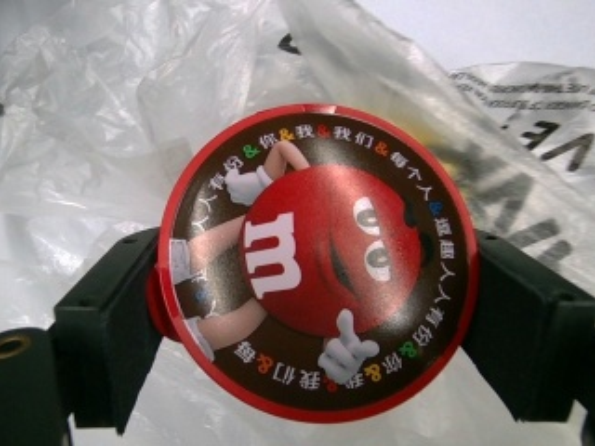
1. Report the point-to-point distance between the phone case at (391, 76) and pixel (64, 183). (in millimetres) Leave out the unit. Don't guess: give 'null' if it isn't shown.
null
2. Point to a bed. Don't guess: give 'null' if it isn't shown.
null
